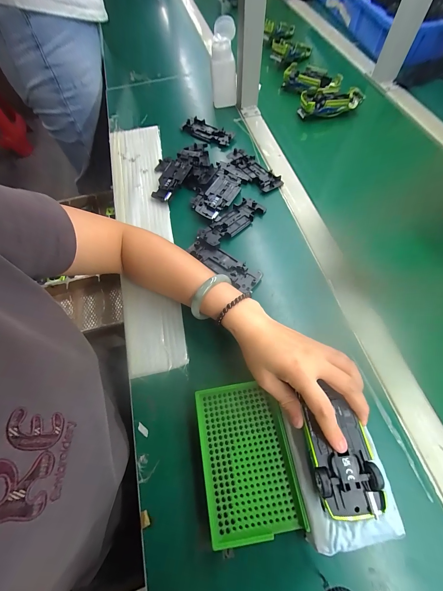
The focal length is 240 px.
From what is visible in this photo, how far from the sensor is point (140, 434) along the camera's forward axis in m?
0.28

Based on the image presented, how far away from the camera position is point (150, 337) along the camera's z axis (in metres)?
0.32

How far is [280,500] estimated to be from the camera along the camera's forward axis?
234 millimetres

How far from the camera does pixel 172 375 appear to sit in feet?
1.00

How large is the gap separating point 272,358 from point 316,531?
6.15 inches

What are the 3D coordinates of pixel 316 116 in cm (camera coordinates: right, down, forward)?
(20.8, -39.3, 54.5)

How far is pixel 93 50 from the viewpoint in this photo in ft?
2.24

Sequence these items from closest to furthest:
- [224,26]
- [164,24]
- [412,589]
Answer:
[412,589], [224,26], [164,24]

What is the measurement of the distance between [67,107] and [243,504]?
3.102ft

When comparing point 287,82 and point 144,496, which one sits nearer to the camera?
point 144,496

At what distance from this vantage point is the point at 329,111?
53.9 cm

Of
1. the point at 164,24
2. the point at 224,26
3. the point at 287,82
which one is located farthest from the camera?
the point at 164,24

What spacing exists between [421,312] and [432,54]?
63.7cm

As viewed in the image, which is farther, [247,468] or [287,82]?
[287,82]

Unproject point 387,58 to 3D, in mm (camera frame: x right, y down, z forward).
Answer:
(395, -565, 599)

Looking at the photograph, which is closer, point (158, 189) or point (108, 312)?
point (158, 189)

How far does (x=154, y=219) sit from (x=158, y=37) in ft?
5.55

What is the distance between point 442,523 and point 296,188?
0.47 meters

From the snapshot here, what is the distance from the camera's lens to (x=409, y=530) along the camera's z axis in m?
0.23

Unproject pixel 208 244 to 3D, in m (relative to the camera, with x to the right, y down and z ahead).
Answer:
(-0.021, -0.080, 0.386)

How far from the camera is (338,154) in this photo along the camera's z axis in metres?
0.57

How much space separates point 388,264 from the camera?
58.4 cm

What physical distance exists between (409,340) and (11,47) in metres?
1.15
